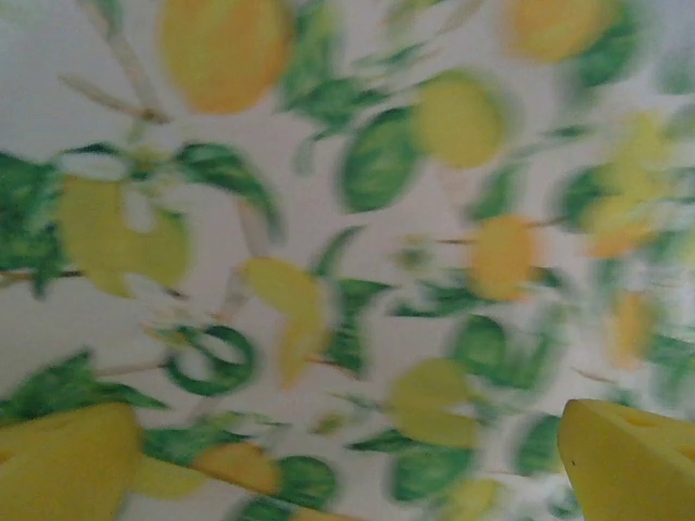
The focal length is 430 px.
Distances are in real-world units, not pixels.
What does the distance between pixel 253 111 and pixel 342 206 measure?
0.03 meters

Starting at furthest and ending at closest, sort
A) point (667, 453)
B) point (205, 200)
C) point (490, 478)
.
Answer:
point (490, 478) → point (205, 200) → point (667, 453)

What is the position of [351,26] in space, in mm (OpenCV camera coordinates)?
(2, -51, 91)

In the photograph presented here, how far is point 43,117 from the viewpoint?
72 millimetres

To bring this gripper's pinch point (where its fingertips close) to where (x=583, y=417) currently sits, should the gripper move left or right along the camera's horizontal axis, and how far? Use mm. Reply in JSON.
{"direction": "right", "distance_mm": 48}

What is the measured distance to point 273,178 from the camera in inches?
3.63

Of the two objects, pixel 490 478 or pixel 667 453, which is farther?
pixel 490 478

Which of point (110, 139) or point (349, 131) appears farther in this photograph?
point (349, 131)

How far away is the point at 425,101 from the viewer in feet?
0.34

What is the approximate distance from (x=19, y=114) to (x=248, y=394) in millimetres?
72

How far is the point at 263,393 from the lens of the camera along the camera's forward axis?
0.343 feet

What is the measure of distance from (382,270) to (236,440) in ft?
0.18

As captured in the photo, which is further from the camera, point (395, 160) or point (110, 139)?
point (395, 160)

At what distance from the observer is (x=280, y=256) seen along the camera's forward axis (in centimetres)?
9.8

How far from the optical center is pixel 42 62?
0.07 m

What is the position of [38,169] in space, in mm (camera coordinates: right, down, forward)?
(-53, -16, 74)

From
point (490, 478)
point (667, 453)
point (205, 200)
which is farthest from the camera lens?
point (490, 478)

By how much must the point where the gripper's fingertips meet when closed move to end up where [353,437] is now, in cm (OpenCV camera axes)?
(0.3, 1.4, 2.7)

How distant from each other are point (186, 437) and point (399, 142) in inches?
3.41

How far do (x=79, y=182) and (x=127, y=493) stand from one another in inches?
2.74

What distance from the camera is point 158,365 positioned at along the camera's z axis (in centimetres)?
9.2

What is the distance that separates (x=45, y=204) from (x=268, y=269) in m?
0.04

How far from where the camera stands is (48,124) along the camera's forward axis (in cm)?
7.3

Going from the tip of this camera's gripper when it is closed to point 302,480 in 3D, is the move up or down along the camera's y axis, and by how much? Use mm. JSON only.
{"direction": "down", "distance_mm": 24}

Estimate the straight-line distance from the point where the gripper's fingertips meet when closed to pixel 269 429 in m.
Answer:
0.03

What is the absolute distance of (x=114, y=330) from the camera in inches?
3.39

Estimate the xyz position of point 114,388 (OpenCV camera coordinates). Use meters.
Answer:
(-0.048, 0.027, 0.089)
